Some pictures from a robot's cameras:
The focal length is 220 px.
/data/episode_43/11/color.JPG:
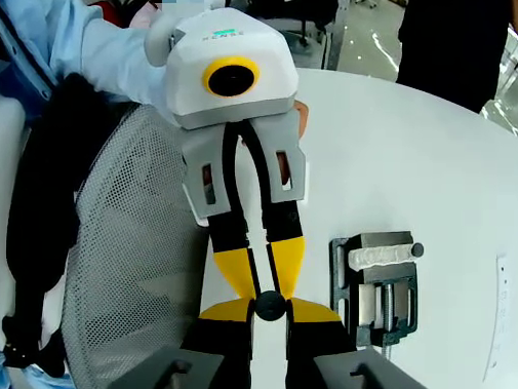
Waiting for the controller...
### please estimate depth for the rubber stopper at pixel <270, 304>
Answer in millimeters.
The rubber stopper at pixel <270, 304> lies at roughly 116 millimetres from the camera.

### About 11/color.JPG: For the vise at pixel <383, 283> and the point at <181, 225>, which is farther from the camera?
Ranking the vise at pixel <383, 283> and the point at <181, 225> by depth, the farther comes out as the point at <181, 225>.

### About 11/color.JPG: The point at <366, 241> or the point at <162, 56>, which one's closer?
Of the point at <162, 56> and the point at <366, 241>, the shallower in depth is the point at <162, 56>.

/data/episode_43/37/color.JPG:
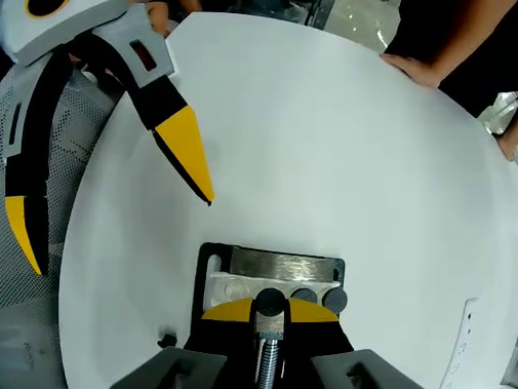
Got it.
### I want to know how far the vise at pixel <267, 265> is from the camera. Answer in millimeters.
The range from the camera to the vise at pixel <267, 265> is 150 millimetres.

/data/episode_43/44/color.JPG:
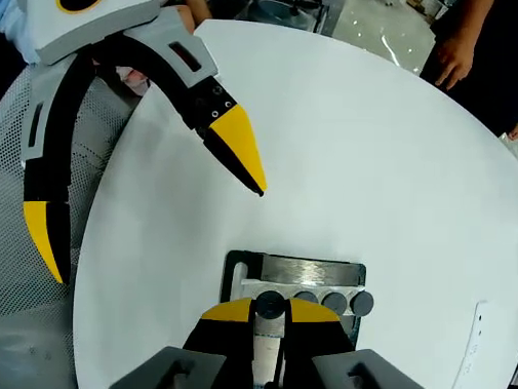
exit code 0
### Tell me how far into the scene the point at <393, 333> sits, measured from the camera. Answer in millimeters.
The z-distance from the camera to the point at <393, 333> is 174 millimetres.

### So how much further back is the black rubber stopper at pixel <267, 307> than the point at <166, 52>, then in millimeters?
The black rubber stopper at pixel <267, 307> is more remote from the camera than the point at <166, 52> by 25 millimetres.

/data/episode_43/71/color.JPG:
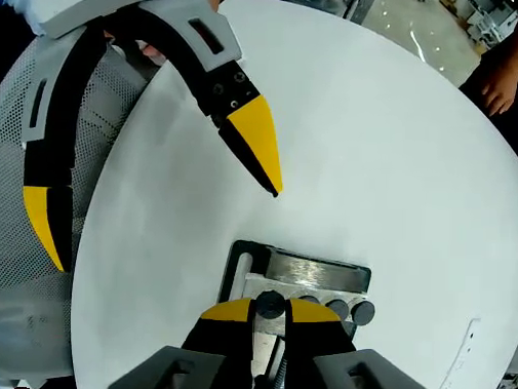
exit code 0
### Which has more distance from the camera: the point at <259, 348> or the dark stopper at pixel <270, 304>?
Seen from the camera, of the dark stopper at pixel <270, 304> and the point at <259, 348> the further one is the point at <259, 348>.

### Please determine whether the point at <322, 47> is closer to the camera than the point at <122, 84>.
no

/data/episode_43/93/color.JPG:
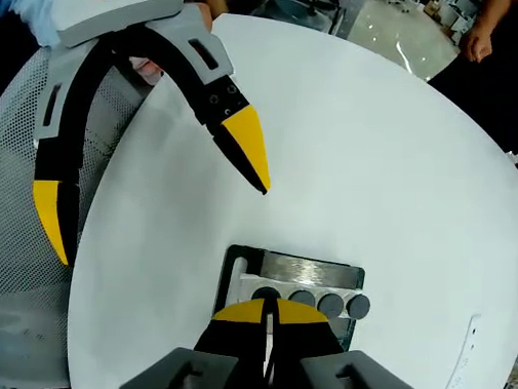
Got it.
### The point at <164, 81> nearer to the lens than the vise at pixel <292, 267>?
no

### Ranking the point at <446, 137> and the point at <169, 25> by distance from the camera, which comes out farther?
Of the pair the point at <446, 137> and the point at <169, 25>, the one farther out is the point at <446, 137>.

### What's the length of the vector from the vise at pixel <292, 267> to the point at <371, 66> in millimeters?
The vise at pixel <292, 267> and the point at <371, 66> sit about 362 millimetres from each other.

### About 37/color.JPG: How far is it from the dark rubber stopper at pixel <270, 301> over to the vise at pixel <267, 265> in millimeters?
Measured point to point, the dark rubber stopper at pixel <270, 301> and the vise at pixel <267, 265> are 36 millimetres apart.

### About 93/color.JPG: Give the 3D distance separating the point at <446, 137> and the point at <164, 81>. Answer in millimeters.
Taking depth into account, the point at <446, 137> and the point at <164, 81> are 472 millimetres apart.

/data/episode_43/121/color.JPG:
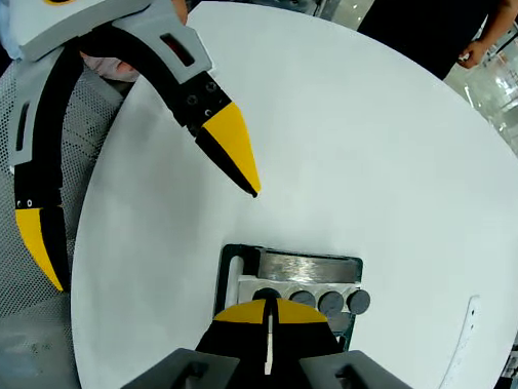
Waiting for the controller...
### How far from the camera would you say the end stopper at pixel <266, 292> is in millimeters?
Along the camera's viewing axis, the end stopper at pixel <266, 292> is 131 millimetres out.

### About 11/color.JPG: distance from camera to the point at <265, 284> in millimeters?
Measured from the camera, the point at <265, 284> is 268 millimetres away.

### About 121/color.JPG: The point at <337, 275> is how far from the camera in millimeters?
The z-distance from the camera to the point at <337, 275> is 152 millimetres.

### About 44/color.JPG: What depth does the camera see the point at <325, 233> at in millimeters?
Looking through the camera, the point at <325, 233> is about 206 millimetres away.

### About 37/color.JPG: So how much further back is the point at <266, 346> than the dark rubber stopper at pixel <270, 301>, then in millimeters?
Behind the dark rubber stopper at pixel <270, 301>, at a greater camera distance, sits the point at <266, 346>, by 24 millimetres.

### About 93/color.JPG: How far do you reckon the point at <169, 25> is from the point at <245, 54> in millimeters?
The point at <245, 54> lies at a distance from the point at <169, 25> of about 234 millimetres.

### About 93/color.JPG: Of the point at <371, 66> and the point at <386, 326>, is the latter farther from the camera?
no

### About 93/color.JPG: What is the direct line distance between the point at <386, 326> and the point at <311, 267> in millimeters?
The estimated distance from the point at <311, 267> to the point at <386, 326> is 142 millimetres.

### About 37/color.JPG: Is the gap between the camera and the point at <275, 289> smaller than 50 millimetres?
no

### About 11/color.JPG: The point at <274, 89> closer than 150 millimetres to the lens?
yes

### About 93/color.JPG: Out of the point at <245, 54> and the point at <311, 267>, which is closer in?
Checking the point at <245, 54> against the point at <311, 267>, the one with less depth is the point at <311, 267>.

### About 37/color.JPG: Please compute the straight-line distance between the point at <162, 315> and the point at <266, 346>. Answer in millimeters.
The direct distance between the point at <162, 315> and the point at <266, 346> works out to 101 millimetres.

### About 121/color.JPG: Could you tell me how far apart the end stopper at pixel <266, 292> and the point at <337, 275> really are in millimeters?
A straight line from the end stopper at pixel <266, 292> to the point at <337, 275> would be 61 millimetres long.

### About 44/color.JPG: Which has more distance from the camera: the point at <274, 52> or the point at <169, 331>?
Out of the point at <169, 331> and the point at <274, 52>, the one further from the camera is the point at <274, 52>.

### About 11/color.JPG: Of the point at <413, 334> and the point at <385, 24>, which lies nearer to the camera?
The point at <413, 334> and the point at <385, 24> differ in depth, and the closer of them is the point at <413, 334>.

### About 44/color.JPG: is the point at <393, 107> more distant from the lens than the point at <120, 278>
yes

